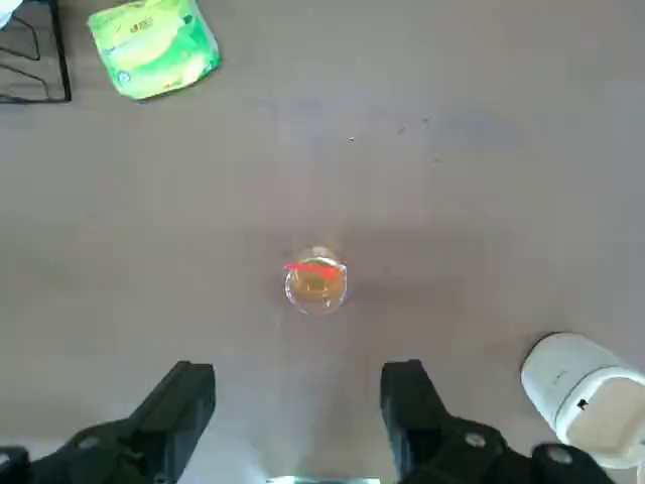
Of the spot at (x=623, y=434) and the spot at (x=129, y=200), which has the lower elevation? It's the spot at (x=129, y=200).
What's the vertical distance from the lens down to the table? It's 574 mm up.
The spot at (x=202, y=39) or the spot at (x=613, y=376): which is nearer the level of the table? The spot at (x=202, y=39) is lower.
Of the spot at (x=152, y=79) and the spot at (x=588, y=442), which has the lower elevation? The spot at (x=152, y=79) is lower.
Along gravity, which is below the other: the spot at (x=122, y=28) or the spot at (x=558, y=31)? It's the spot at (x=558, y=31).
